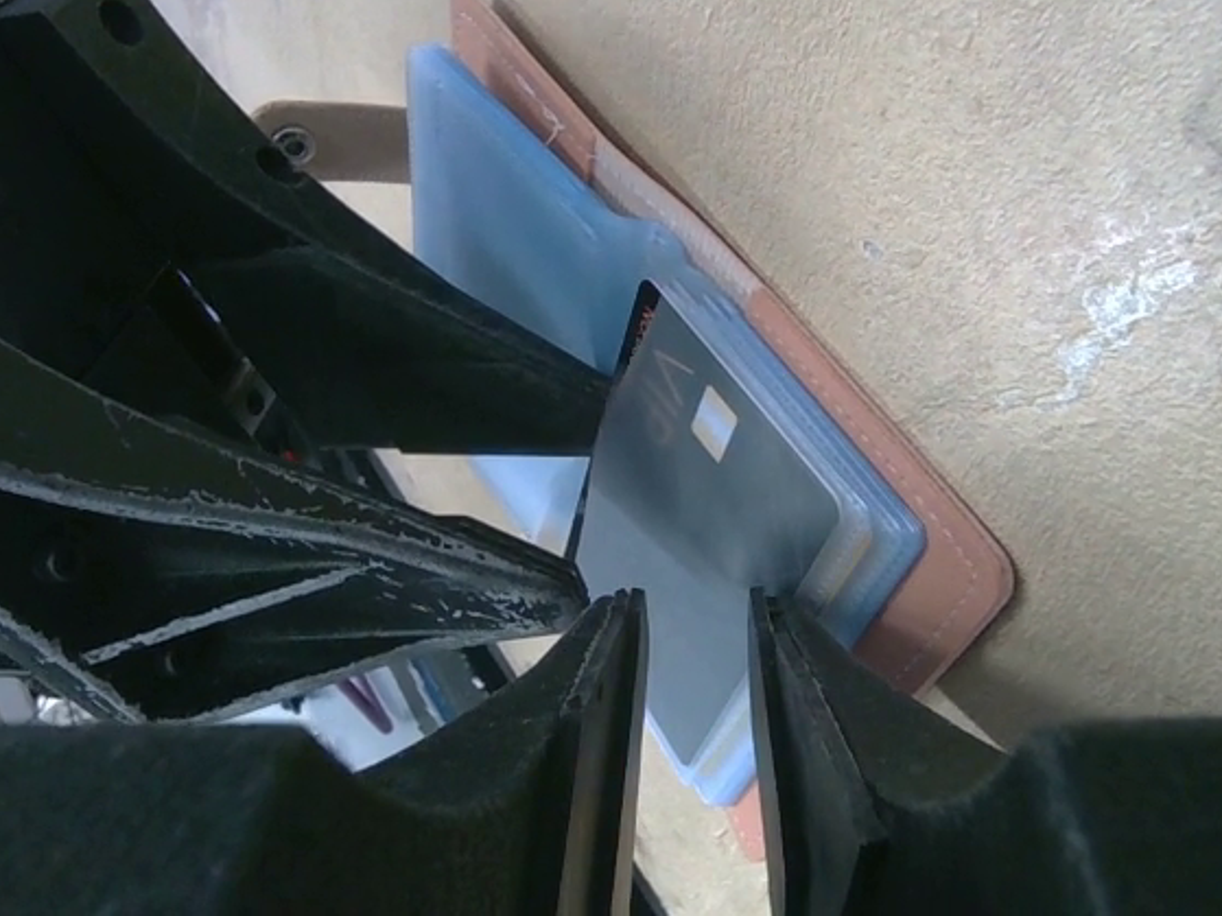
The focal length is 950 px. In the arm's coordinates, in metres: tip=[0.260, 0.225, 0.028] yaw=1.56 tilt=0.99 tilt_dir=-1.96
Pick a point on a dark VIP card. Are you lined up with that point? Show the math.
Dark VIP card: at (711, 506)
Going straight down, the gripper lands at: (820, 580)
Offset right in the image ≈ -0.016 m
Offset up in the image ≈ 0.011 m
Image right, in the arm's axes = (cos(yaw), sin(yaw)) = (cos(1.56), sin(1.56)) = (0.011, 1.000)
Image up, in the arm's axes = (-sin(yaw), cos(yaw)) = (-1.000, 0.011)
Move = offset right × image right + offset up × image up = -0.016 × (0.011, 1.000) + 0.011 × (-1.000, 0.011) = (-0.011, -0.016) m
New position = tip + move = (0.260, 0.225) + (-0.011, -0.016) = (0.249, 0.209) m
Length of the move = √((-0.011)² + (-0.016)²) = 0.019 m
Lined up (within 0.02 m)? 0.019 < 0.02, so yes
